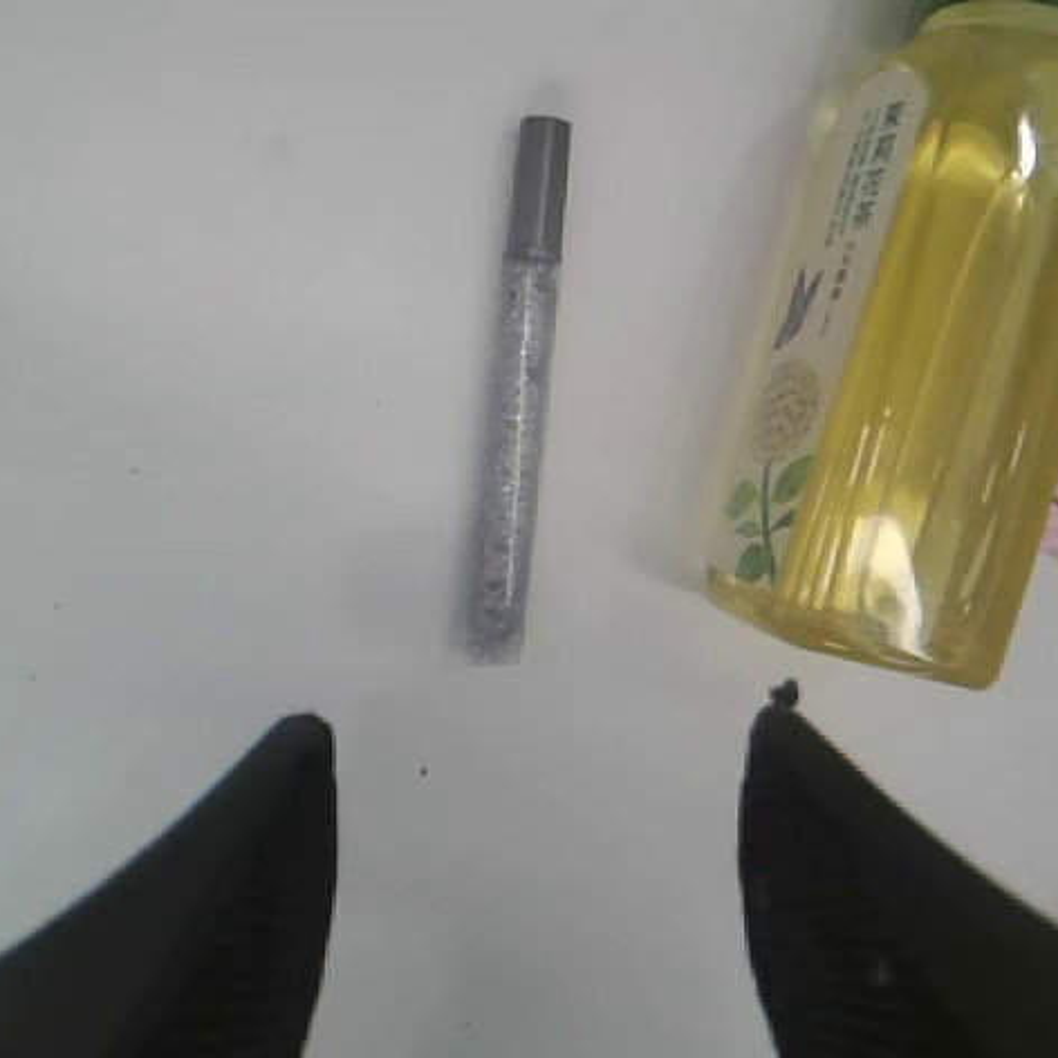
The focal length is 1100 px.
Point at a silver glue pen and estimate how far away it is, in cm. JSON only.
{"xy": [507, 505], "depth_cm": 25.9}
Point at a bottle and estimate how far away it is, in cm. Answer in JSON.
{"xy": [980, 178], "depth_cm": 22.8}
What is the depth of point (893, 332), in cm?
23.0
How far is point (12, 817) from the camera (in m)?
0.254
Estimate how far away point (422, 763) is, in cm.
27.3
